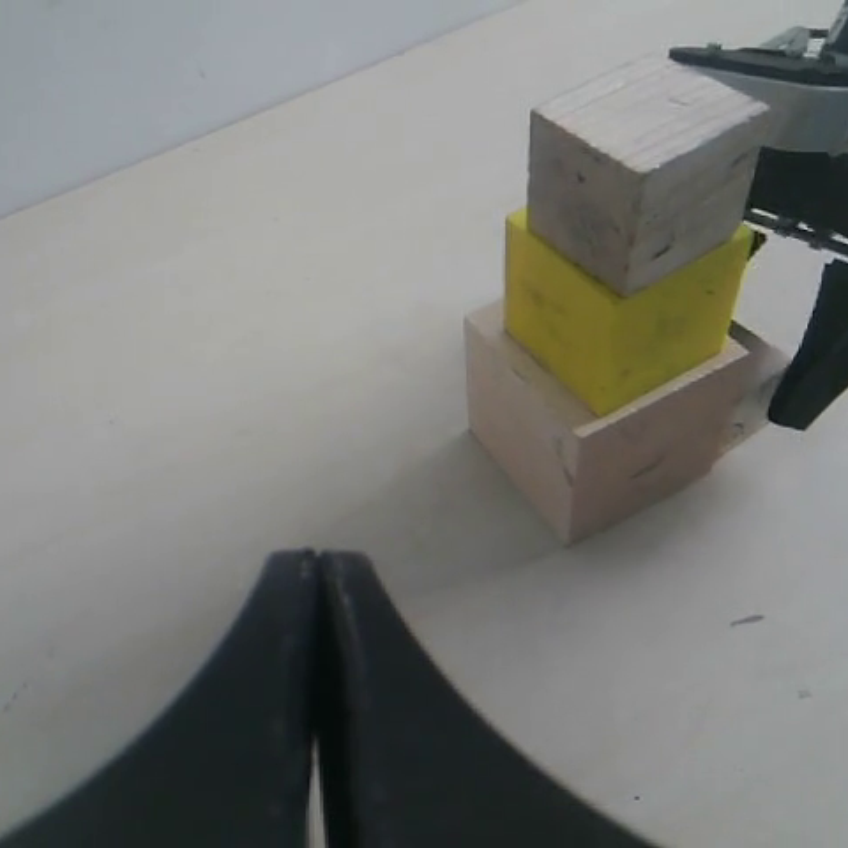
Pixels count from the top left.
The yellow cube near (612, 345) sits 299 mm from the camera.
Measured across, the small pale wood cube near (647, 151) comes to 73 mm.
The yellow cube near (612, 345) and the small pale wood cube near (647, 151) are 71 mm apart.
